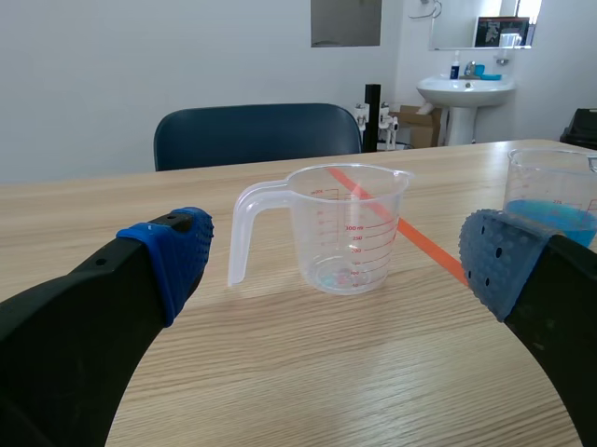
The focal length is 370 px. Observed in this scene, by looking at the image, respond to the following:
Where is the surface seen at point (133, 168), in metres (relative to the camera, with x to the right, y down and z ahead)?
(-0.797, -0.296, 1.734)

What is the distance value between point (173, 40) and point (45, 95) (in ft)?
1.86

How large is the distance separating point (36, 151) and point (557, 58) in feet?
9.66

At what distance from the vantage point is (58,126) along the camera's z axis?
1541 millimetres

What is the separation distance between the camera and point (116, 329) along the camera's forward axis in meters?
0.08

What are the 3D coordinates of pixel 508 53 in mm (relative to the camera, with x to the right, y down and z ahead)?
(1293, -1106, 2265)

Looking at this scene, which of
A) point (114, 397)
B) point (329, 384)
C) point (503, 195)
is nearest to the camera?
point (114, 397)

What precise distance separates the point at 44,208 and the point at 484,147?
77.5 cm

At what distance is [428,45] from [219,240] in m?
2.28

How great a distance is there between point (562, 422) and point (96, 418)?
8.71 inches

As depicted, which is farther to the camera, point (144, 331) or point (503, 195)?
point (503, 195)

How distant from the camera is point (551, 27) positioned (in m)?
2.21

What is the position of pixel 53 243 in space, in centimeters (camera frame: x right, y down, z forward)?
(-25.9, 1.4, 37.9)

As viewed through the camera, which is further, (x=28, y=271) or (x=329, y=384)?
(x=28, y=271)

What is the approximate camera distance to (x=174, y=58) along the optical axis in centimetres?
161.5

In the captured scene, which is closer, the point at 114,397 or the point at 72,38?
the point at 114,397

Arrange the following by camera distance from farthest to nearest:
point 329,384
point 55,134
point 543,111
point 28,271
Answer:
point 543,111
point 55,134
point 28,271
point 329,384

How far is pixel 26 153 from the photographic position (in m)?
1.53

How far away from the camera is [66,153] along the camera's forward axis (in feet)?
5.23

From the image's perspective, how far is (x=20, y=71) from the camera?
141.5cm

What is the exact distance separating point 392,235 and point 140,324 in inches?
8.53

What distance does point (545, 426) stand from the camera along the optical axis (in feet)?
0.62

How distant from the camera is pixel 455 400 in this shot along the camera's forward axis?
20.3 cm
